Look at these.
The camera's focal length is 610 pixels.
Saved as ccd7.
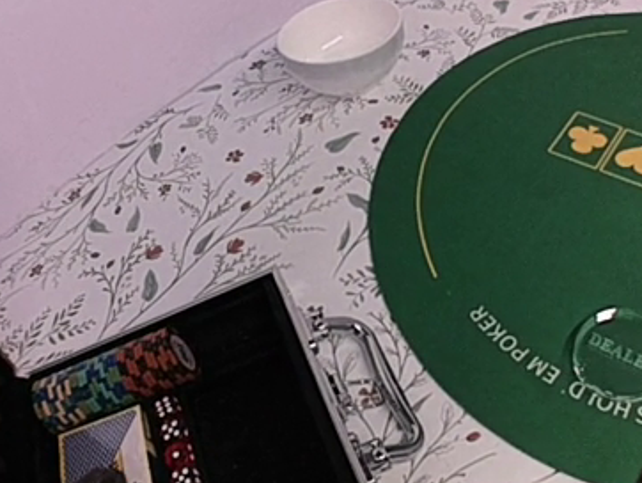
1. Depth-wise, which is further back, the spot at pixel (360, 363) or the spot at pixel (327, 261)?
The spot at pixel (327, 261)
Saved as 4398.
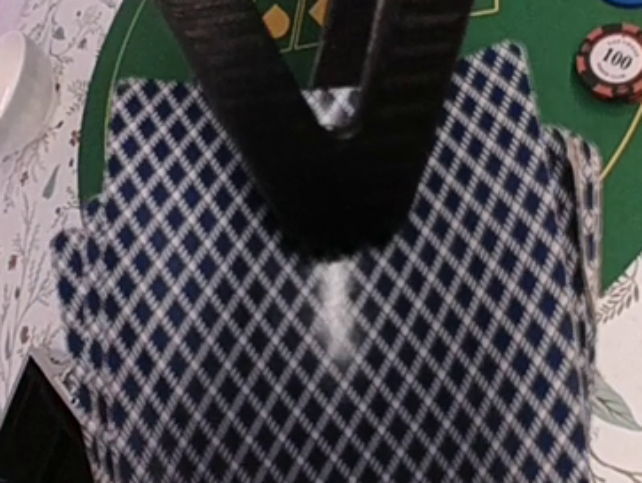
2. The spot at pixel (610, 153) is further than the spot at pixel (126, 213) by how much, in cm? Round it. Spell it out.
Nineteen centimetres
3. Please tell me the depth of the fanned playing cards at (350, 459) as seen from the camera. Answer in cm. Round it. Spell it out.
Six centimetres
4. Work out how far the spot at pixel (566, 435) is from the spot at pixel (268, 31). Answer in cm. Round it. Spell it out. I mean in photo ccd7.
Fifty-four centimetres
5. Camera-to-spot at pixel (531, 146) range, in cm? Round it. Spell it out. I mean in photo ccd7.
Forty-five centimetres
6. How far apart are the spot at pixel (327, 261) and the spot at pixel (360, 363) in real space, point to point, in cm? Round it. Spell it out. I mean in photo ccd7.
Nine centimetres
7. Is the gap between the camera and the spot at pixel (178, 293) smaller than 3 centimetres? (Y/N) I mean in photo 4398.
N
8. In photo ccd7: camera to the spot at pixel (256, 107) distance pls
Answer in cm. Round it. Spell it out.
Fifty-eight centimetres
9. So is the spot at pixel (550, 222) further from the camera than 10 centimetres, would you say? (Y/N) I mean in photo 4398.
N
